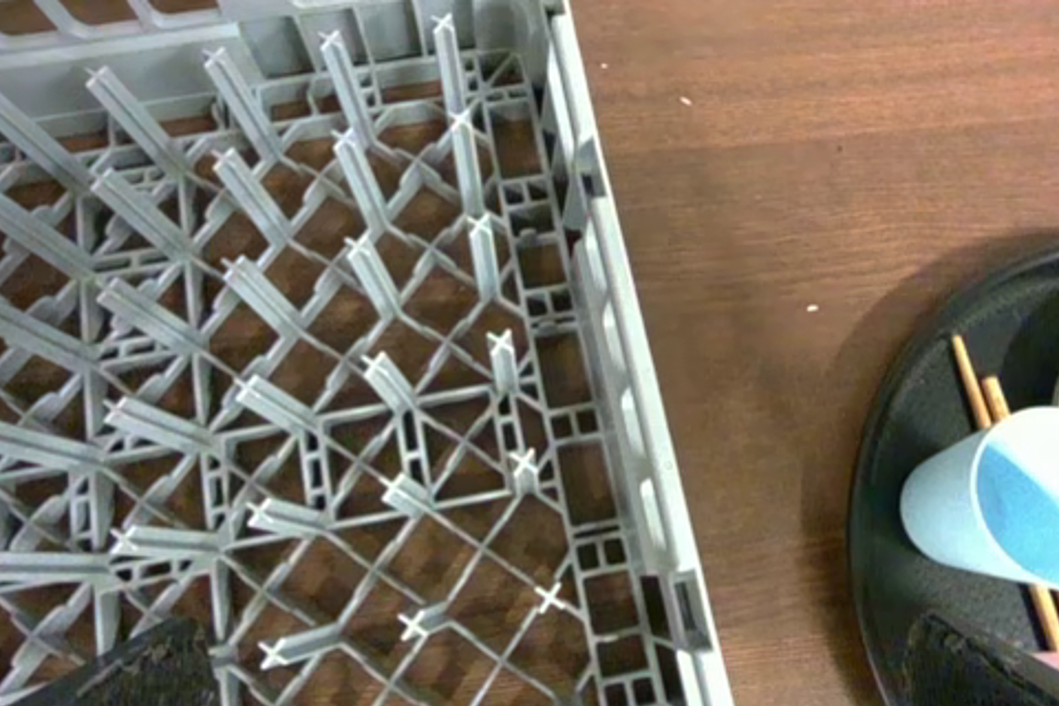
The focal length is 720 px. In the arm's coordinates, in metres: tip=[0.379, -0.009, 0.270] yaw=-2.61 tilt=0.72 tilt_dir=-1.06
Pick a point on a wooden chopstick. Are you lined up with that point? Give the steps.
Wooden chopstick: at (1044, 607)
Going straight down, the gripper lands at: (548, 609)
Gap right in the image ≈ 0.256 m
Gap up in the image ≈ 0.003 m
Image right, in the arm's axes = (cos(yaw), sin(yaw)) = (cos(-2.61), sin(-2.61)) = (-0.862, -0.507)
Image up, in the arm's axes = (-sin(yaw), cos(yaw)) = (0.507, -0.862)
Move = gap right × image right + gap up × image up = 0.256 × (-0.862, -0.507) + 0.003 × (0.507, -0.862) = (-0.219, -0.132) m
Goal = tip + move = (0.379, -0.009) + (-0.219, -0.132) = (0.160, -0.141) m
Length of the move = √((-0.219)² + (-0.132)²) = 0.256 m
Lined up (within 0.02 m)? 0.256 ≥ 0.02, so no
